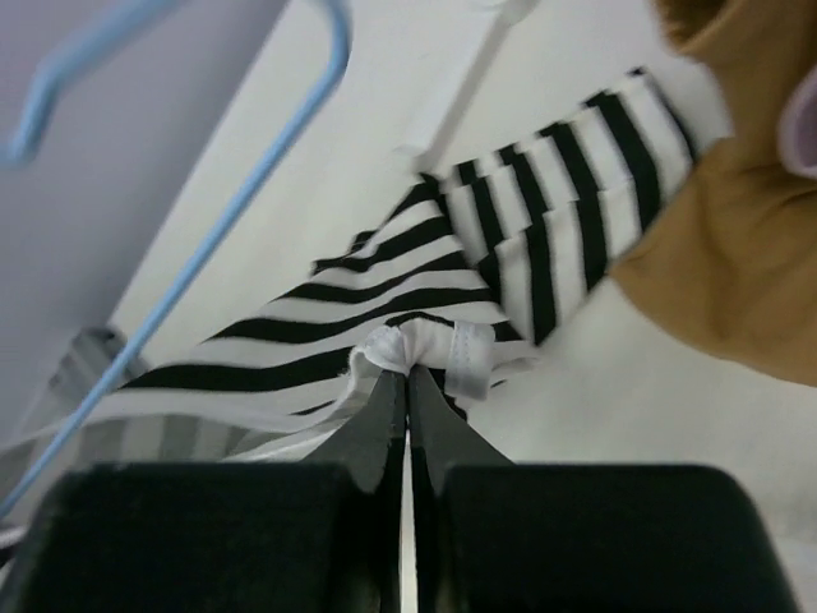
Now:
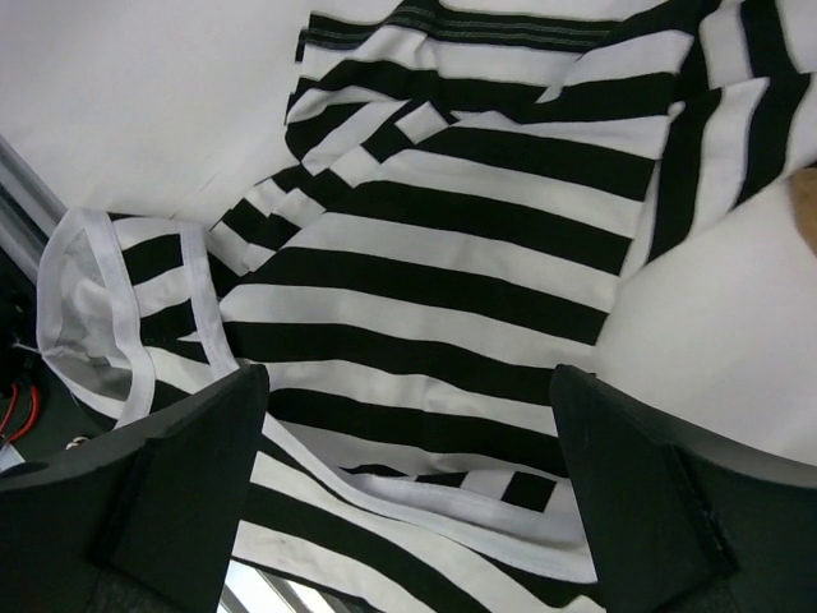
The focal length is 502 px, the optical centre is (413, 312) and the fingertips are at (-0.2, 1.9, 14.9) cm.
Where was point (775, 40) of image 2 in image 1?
[534, 190]
